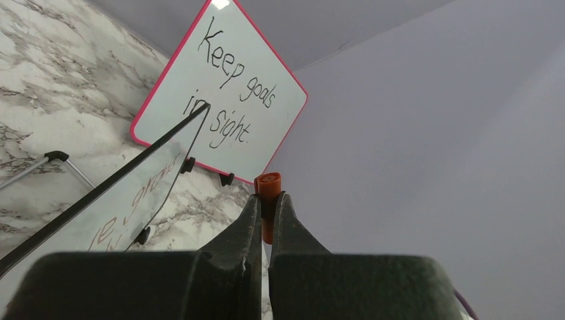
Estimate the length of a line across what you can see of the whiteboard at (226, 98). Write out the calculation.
Actual span ≈ 28.2 cm
Opposite edges: (192, 155), (264, 38)
Apparent span = sqrt((264 - 192)^2 + (155 - 38)^2) = 137 px
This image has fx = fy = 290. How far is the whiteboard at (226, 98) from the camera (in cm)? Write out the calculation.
Distance = focal length * actual span / apparent span = 290 * 28.2 / 137 = 59.7 cm
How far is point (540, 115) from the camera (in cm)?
67.1
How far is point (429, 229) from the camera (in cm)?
72.8
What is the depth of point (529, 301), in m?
0.629
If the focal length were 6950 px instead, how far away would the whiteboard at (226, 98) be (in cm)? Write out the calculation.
Distance = focal length * actual span / apparent span = 6950 * 28.2 / 137 = 1430.6 cm
